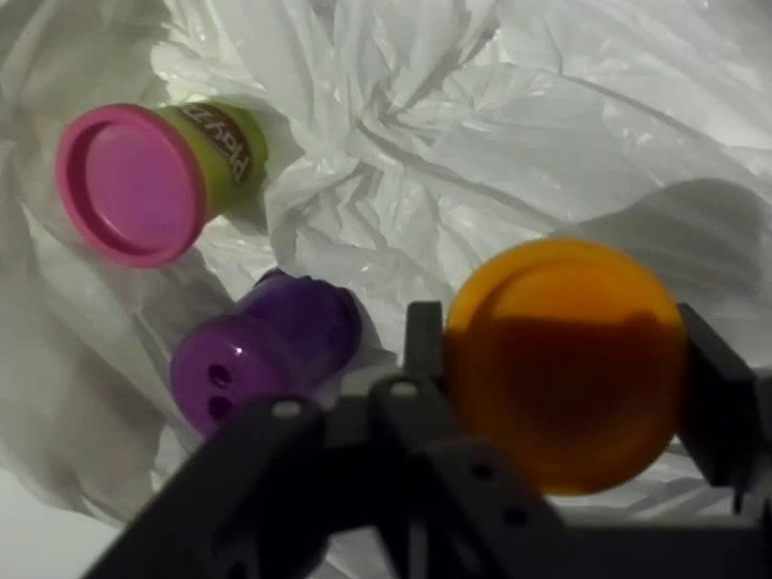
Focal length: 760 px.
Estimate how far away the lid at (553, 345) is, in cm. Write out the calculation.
Real size: about 5.0 cm
Endpoints: (472, 275), (667, 444)
Size in pixels = sqrt((667 - 472)^2 + (444 - 275)^2) = 258 px
Distance from the camera = focal length * real size / size in pixels = 760 * 5.0 / 258 = 14.7 cm
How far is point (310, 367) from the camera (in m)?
0.244
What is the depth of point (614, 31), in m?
0.214
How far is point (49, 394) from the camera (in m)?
0.237
